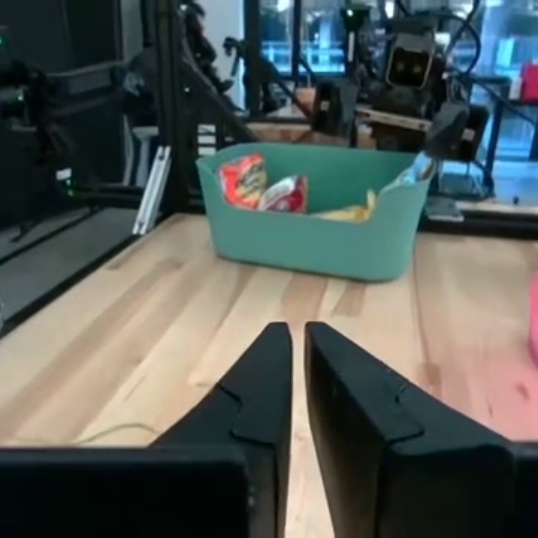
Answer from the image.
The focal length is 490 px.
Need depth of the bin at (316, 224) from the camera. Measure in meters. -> 0.545 m
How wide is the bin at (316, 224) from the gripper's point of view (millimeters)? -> 252 mm
